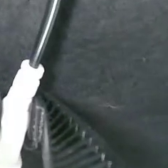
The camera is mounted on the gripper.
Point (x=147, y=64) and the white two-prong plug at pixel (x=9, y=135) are 57 mm apart.
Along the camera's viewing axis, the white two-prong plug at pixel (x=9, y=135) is 122 mm out.
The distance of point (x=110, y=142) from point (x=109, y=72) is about 29 mm.
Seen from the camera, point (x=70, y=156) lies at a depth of 99 mm.
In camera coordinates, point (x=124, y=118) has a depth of 126 mm.
